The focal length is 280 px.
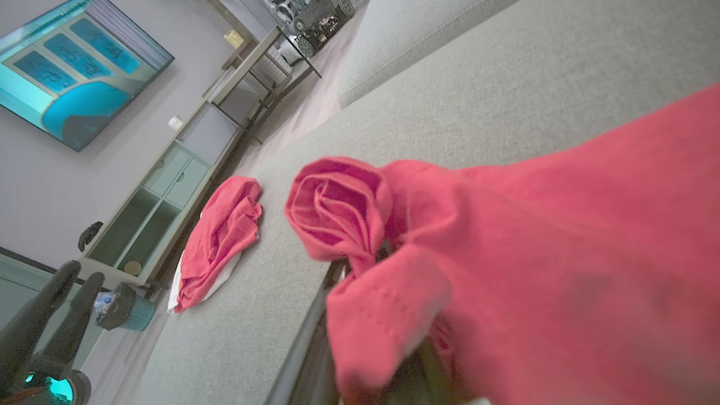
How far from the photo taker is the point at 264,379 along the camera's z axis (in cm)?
21.2

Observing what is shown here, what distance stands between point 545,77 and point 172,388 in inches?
18.28

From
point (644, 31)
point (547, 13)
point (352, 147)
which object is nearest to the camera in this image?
point (644, 31)

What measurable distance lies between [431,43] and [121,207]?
6.757ft

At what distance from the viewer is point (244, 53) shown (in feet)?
8.811

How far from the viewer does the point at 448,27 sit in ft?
1.441

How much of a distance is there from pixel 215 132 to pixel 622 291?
8.817 feet

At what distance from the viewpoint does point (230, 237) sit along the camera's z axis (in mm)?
340

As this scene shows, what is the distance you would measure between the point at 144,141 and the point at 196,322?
243.5 cm

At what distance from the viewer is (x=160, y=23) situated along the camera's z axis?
2389 mm

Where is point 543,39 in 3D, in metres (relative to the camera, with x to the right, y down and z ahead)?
(0.131, -0.134, 0.193)

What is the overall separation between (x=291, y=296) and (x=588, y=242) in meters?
0.205

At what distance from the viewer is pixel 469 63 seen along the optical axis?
0.790 ft

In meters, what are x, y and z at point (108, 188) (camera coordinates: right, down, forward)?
(-1.757, -0.257, 1.875)

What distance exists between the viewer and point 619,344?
2.87 inches

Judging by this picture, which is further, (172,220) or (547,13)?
(172,220)

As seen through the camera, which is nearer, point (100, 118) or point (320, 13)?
point (100, 118)

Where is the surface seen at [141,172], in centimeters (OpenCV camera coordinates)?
(-165.9, -39.9, 205.8)

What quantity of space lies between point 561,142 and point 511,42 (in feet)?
0.429

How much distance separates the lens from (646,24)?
0.143 m

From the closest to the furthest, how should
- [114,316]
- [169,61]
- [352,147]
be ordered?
[352,147], [114,316], [169,61]

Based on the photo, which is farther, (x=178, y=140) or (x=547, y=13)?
(x=178, y=140)

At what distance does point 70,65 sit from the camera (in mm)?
1809
